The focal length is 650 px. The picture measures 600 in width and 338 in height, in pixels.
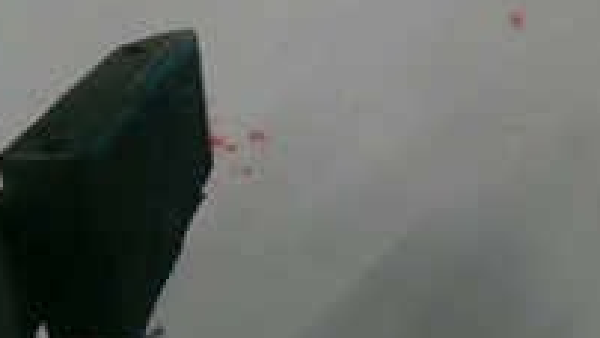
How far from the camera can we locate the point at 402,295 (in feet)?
0.421

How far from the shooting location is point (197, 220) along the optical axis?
0.147m

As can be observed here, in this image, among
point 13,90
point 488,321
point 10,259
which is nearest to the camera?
point 10,259

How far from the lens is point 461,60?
0.147m

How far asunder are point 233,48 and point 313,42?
0.067ft

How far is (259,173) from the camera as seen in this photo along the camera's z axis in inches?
5.82

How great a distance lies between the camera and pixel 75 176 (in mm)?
78

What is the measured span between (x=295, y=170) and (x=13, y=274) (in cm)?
7.9

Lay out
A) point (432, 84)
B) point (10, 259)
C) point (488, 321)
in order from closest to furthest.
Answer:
point (10, 259)
point (488, 321)
point (432, 84)

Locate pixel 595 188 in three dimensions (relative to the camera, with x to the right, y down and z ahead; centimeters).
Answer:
(6.1, 0.4, 12.7)

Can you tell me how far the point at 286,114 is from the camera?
153 mm

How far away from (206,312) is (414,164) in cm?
5.3

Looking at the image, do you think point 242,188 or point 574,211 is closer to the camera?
point 574,211

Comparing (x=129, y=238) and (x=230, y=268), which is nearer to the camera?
(x=129, y=238)

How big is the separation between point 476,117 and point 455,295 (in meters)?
0.040

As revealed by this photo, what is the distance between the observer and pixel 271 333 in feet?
0.433

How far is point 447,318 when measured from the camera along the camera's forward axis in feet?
0.407

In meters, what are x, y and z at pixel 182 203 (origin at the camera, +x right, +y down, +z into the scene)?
(-0.017, 0.005, 0.103)

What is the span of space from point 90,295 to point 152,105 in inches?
1.02

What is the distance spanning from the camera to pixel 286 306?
0.133 metres

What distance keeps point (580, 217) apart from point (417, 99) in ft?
0.147

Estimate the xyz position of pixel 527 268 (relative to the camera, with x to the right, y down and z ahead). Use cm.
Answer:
(4.5, 2.0, 12.4)

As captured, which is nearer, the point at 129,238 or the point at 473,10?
the point at 129,238
